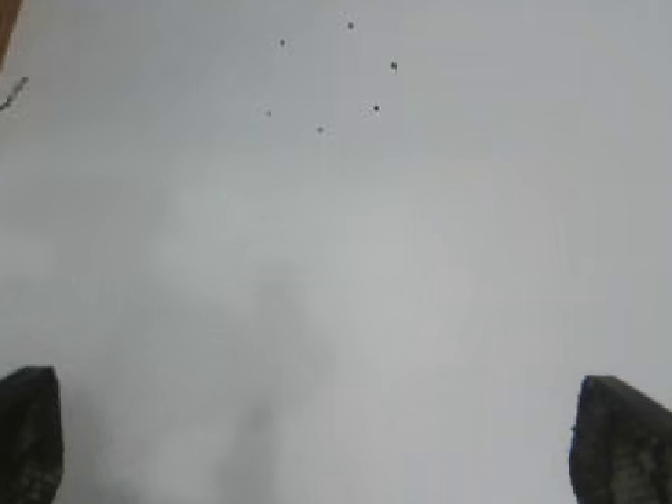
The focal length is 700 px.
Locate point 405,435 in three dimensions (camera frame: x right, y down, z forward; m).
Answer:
(0.032, 0.086, 0.332)

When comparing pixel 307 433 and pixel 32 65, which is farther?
pixel 32 65

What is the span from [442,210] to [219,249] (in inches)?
4.92

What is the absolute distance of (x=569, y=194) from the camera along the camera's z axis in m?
0.392

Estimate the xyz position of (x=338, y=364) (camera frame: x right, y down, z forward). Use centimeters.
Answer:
(0.1, 5.6, 35.0)

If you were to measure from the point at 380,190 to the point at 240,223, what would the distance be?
0.267 ft

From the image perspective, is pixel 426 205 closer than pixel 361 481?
No

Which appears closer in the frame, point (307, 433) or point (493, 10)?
point (307, 433)

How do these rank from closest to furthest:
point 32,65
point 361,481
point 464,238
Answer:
point 361,481 → point 464,238 → point 32,65

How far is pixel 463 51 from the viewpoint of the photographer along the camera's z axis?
1.461ft

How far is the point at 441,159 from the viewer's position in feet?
1.338

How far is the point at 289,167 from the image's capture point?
1.344 feet

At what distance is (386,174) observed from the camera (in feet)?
1.326

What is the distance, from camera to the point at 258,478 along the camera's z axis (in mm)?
325

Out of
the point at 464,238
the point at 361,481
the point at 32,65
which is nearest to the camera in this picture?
the point at 361,481

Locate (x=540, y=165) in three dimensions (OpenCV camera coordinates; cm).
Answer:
(11.5, -4.9, 40.2)

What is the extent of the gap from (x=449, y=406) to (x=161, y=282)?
0.532ft

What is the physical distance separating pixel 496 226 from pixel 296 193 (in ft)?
0.368

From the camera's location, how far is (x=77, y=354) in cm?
35.9

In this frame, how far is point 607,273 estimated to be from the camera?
0.368 meters

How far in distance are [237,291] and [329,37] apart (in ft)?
0.611

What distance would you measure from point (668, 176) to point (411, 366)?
0.597ft

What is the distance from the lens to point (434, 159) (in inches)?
16.06
